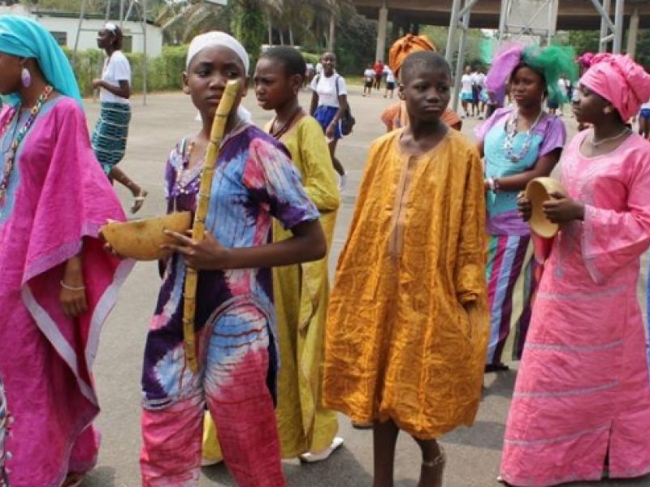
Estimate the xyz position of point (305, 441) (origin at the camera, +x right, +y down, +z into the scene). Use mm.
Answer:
(-89, 894, 3766)

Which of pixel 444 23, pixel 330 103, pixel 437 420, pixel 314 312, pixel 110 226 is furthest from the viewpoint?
pixel 444 23

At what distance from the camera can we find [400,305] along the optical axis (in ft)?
10.5

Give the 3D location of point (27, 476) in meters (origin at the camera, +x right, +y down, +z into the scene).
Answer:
(-1.09, 0.86, 3.12)

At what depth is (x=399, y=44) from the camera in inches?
185

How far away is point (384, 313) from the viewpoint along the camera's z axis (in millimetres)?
3234

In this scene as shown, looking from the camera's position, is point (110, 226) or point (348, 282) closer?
point (110, 226)

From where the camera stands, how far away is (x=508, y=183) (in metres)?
4.71

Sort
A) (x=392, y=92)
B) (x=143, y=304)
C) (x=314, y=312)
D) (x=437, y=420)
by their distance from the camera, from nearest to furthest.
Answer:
(x=437, y=420) → (x=314, y=312) → (x=143, y=304) → (x=392, y=92)

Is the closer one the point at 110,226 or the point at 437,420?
the point at 110,226

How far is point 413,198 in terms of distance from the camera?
3.17 m

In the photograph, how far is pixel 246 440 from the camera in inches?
108

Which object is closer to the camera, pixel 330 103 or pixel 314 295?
pixel 314 295

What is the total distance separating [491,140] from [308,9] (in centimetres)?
4150

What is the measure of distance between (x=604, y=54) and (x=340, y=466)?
2.26 meters

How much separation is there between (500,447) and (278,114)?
2.02m

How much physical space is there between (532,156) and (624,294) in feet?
4.33

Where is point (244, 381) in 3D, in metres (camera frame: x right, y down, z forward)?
(-0.26, 0.44, 2.70)

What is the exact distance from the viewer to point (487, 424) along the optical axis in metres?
4.52

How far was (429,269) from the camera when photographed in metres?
3.15

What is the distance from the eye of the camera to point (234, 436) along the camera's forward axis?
8.98 feet

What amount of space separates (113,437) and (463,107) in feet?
93.5

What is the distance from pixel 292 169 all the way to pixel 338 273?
789 millimetres
